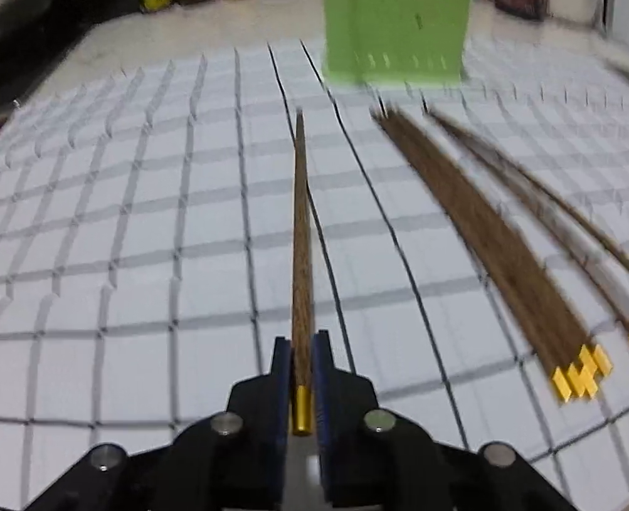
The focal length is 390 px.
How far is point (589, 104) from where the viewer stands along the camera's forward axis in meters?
0.34

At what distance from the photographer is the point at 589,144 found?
11.12 inches

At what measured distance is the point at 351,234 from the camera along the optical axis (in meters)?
0.21

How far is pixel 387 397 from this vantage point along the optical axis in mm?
154

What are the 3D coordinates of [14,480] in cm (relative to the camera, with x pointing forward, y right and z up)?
(11.6, -13.9, -10.7)

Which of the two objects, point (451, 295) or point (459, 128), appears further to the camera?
point (459, 128)

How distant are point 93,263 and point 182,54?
35.2 centimetres

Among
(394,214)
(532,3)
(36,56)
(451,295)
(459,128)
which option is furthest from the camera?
(532,3)

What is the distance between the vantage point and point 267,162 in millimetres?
258

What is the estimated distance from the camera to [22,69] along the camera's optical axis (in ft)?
1.58

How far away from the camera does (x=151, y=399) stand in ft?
0.50

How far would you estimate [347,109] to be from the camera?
0.30m

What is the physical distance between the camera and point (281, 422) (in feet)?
0.26

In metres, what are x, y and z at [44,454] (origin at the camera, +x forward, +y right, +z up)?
(0.128, -0.123, -0.093)

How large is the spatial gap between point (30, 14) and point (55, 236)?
54.7 centimetres

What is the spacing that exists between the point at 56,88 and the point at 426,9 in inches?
18.78

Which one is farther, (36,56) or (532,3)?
(532,3)

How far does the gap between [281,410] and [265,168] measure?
0.20 m

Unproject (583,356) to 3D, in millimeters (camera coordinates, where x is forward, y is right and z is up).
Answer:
(154, 134, -50)

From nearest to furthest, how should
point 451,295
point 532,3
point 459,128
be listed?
point 451,295 < point 459,128 < point 532,3

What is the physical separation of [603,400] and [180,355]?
0.682 ft

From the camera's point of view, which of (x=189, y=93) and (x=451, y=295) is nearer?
(x=451, y=295)

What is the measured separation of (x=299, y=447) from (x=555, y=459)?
0.11 meters
